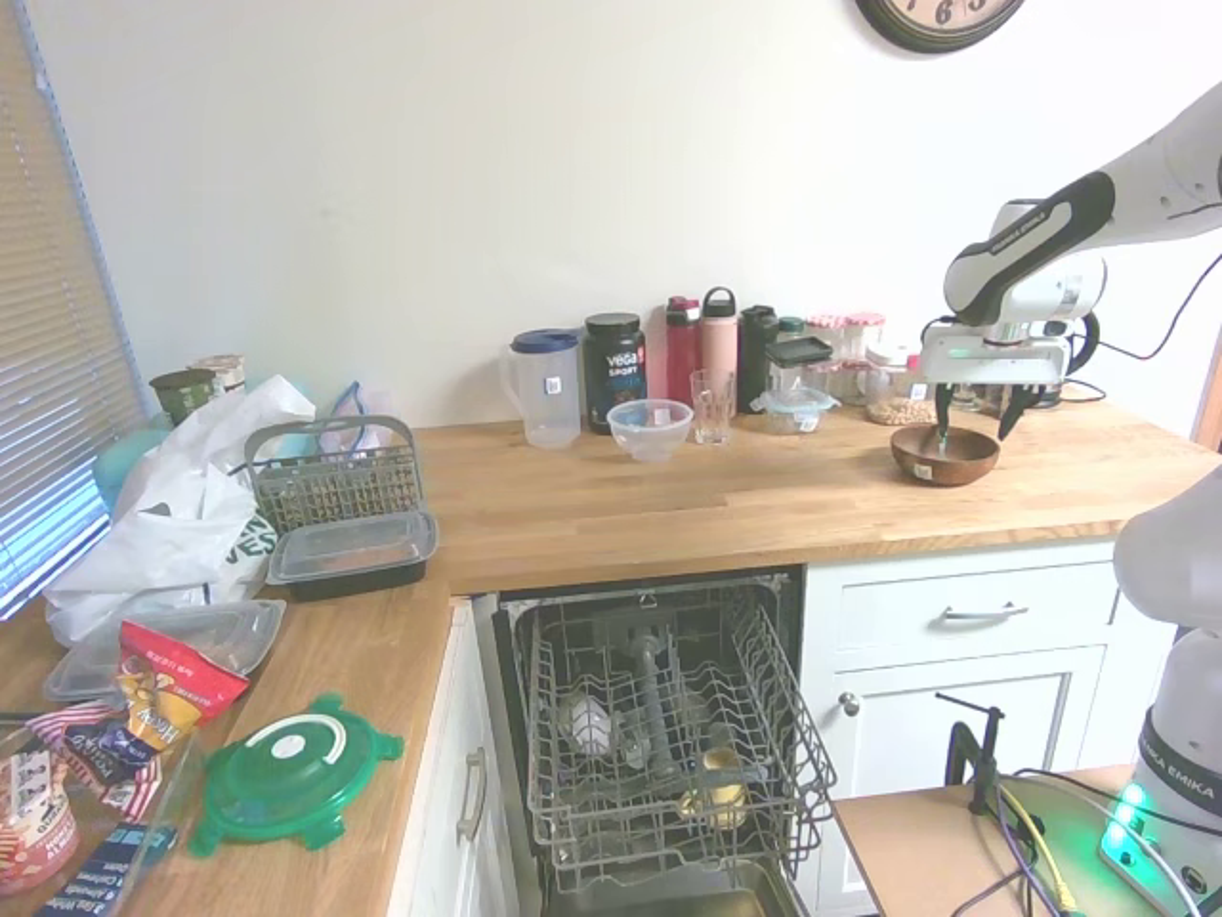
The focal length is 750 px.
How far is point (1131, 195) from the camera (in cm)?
69.9
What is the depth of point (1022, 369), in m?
1.050
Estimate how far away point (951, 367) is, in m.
1.057
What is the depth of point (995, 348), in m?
1.025
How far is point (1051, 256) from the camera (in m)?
0.777
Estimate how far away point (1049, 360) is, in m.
1.039
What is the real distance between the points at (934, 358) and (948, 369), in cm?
2.8
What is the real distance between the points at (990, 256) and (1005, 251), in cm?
2.4
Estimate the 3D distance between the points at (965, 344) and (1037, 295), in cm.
17.0
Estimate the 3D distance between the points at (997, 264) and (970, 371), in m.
0.247
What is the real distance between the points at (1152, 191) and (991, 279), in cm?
18.1
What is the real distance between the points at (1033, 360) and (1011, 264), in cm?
27.4
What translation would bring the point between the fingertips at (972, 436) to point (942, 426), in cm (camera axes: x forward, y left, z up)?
-1.6, 5.3, 1.4
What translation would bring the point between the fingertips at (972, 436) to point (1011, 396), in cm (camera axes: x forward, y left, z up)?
-3.8, -3.7, 5.7
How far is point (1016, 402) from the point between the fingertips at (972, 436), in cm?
7.8
